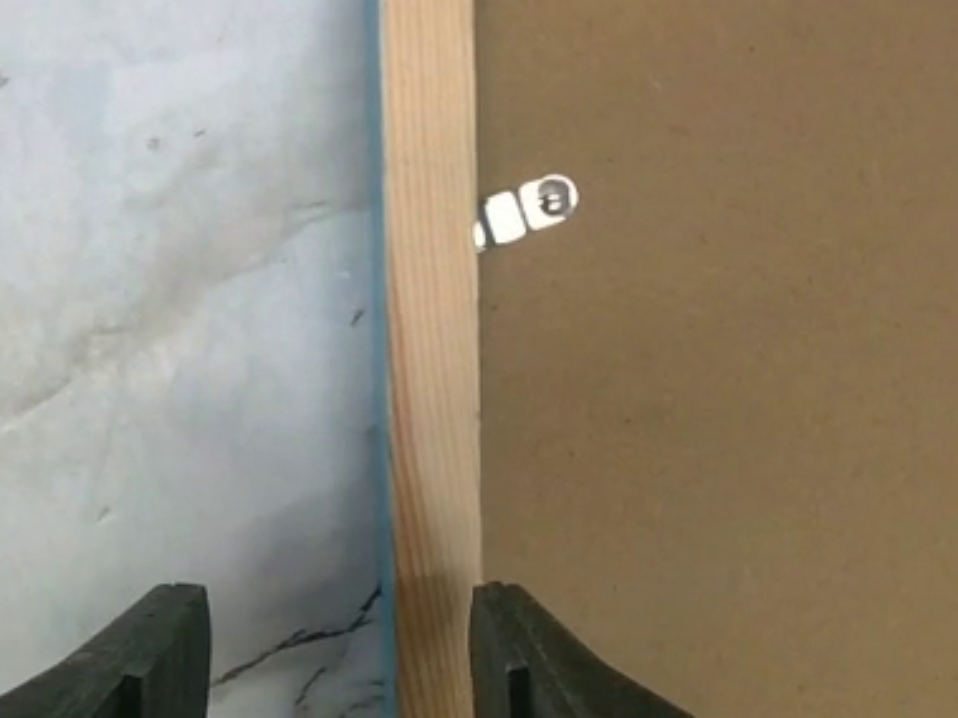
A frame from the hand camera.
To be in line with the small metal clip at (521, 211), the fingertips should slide 3 centimeters to the right.
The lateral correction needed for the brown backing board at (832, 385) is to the right.
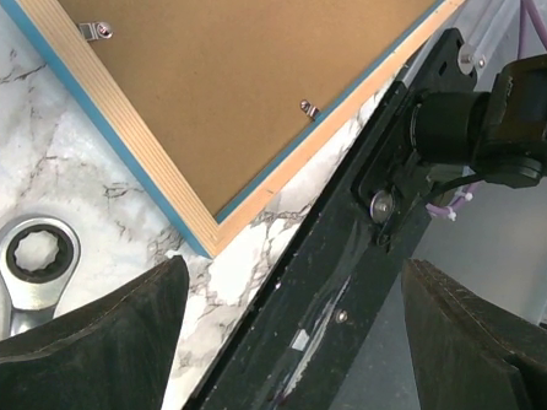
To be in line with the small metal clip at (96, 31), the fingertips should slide 10 centimeters to the left.
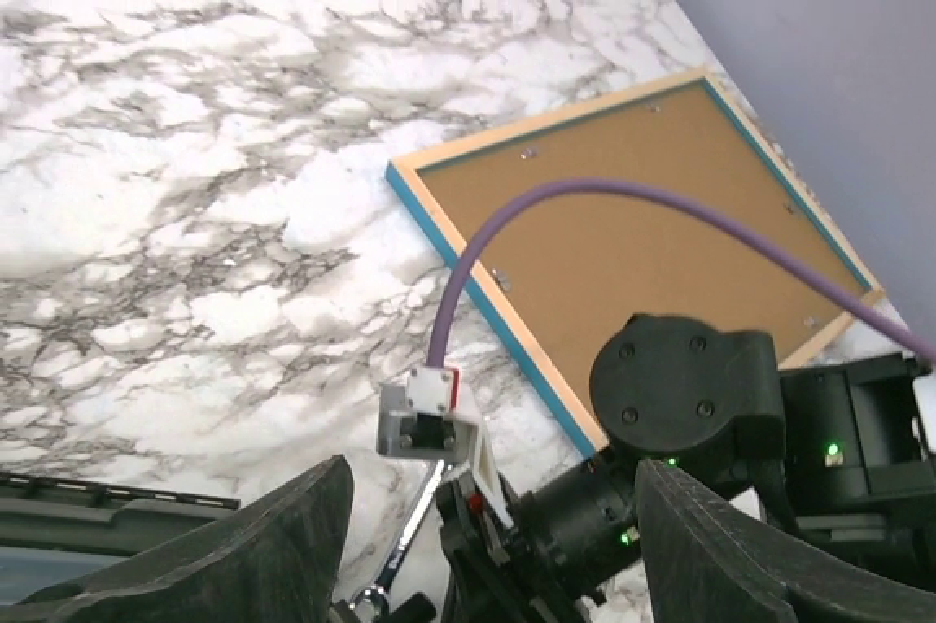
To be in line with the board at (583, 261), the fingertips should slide 6 centimeters to the right.
